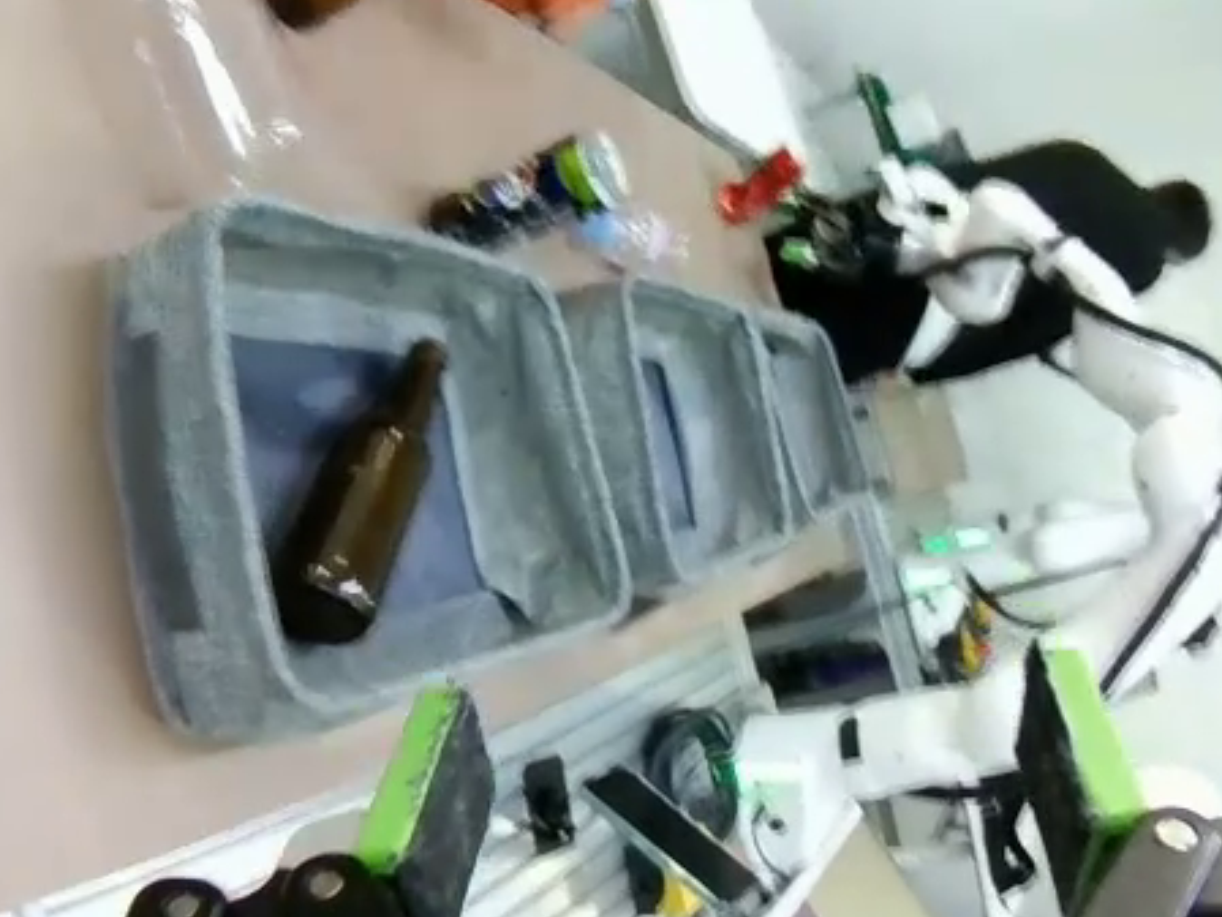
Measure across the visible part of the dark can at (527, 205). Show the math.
Actual size ~ 4.7 cm
Endpoints: (514, 168), (538, 234)
Size in pixels = sqrt((538 - 514)**2 + (234 - 168)**2) = 70 px
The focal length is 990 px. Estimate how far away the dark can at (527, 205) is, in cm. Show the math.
Distance = focal length * actual size / size in pixels = 990 * 4.7 / 70 = 66.5 cm
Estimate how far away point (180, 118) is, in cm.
48.8
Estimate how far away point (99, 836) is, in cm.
34.2
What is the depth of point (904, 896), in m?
1.241
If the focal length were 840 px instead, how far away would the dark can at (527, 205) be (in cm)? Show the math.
Distance = focal length * actual size / size in pixels = 840 * 4.7 / 70 = 56.4 cm
